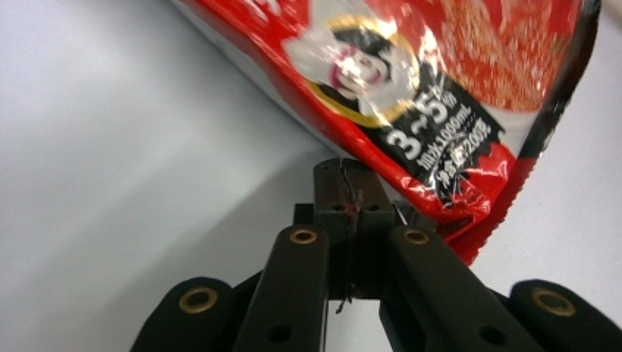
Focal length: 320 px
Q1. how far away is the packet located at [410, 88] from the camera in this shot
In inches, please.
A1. 3.5 in

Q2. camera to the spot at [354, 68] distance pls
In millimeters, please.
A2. 83 mm

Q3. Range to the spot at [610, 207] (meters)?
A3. 0.155 m

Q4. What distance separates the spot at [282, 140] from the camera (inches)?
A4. 4.7 in

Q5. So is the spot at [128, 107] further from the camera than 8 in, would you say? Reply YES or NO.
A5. NO

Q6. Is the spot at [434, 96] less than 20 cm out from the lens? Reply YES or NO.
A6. YES

